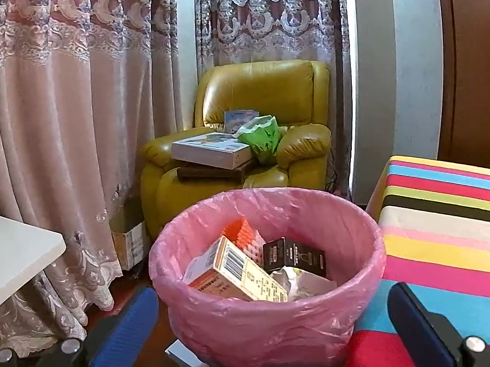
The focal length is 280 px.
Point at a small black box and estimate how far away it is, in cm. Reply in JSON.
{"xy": [295, 257], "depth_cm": 35.2}
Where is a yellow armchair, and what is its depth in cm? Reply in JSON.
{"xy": [260, 93], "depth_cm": 156.5}
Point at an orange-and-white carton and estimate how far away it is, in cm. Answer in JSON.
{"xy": [238, 273], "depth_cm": 24.9}
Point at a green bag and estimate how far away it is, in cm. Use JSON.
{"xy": [260, 136], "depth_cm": 128.9}
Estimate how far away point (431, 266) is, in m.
0.27
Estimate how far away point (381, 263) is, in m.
0.24
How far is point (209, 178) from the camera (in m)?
1.14
